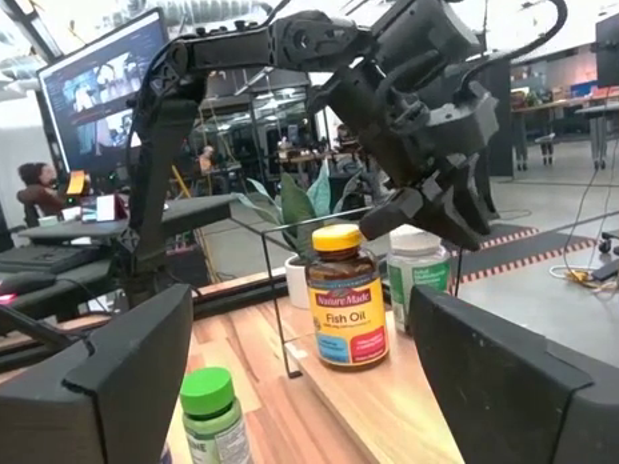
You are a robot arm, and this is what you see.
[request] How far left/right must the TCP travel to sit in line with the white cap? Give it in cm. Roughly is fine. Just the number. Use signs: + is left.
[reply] -14
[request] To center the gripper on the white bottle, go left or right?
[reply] right
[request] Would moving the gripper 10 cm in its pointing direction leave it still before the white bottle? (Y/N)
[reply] Y
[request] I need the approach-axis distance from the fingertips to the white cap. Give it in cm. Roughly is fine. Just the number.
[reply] 32
